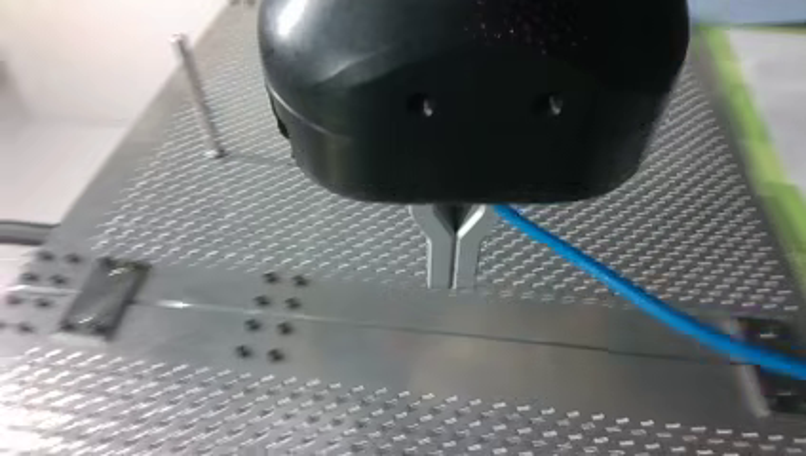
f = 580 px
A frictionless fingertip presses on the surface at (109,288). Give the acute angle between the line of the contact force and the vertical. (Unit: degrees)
about 2°

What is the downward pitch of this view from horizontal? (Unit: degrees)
about 44°

